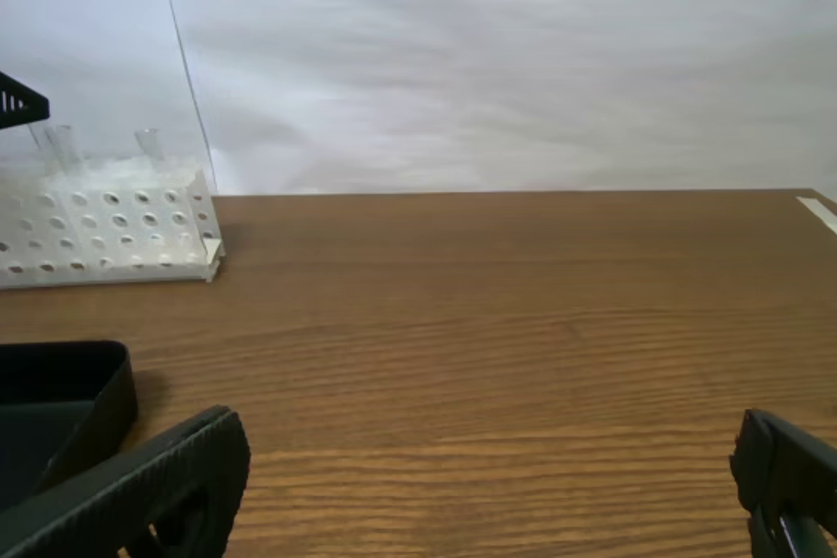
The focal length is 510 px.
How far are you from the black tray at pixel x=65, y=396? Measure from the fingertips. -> 13.6 inches
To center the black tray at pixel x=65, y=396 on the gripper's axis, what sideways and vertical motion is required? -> left by 10.6 inches / down by 5.4 inches
